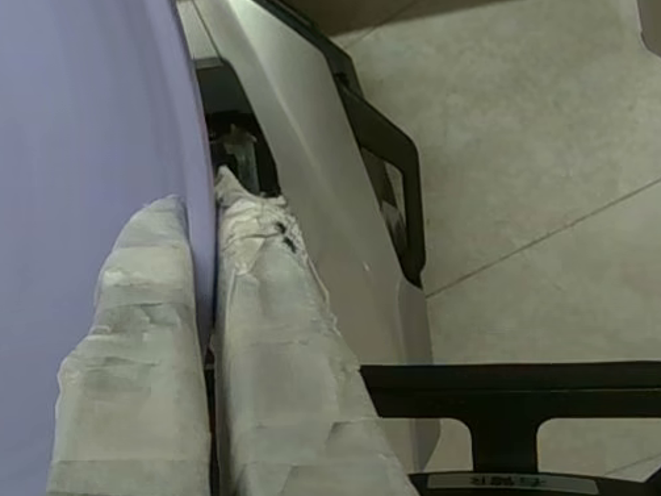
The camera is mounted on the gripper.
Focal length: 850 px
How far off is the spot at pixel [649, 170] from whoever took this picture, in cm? 111.6 centimetres
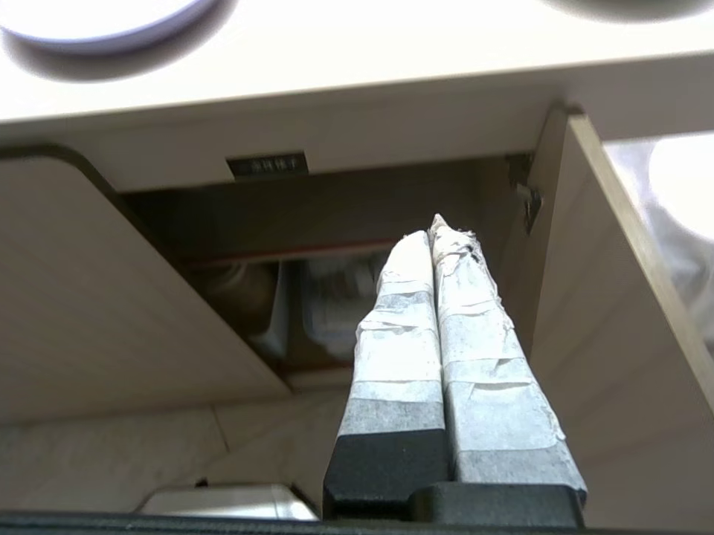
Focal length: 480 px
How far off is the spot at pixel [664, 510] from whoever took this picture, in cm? 32.1 centimetres
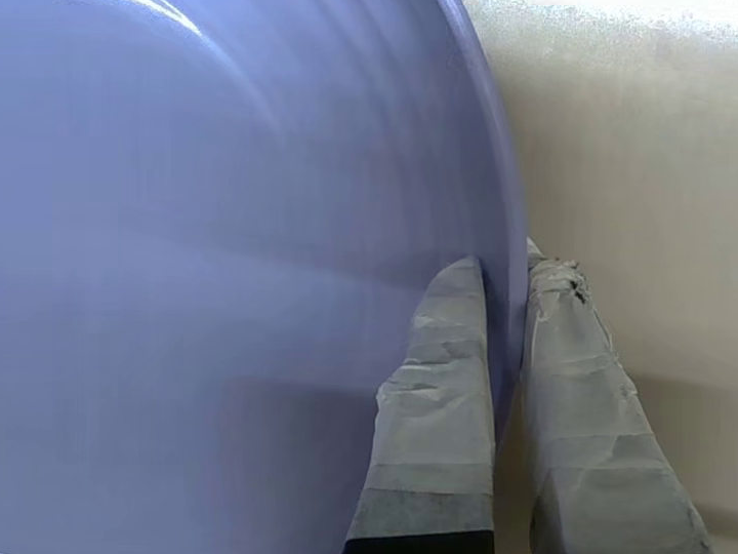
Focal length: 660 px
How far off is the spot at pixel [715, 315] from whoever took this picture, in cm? 12.3 centimetres
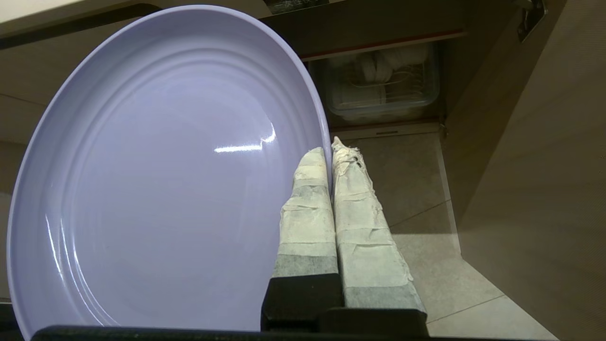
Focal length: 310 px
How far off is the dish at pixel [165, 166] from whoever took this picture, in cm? 20.4 centimetres
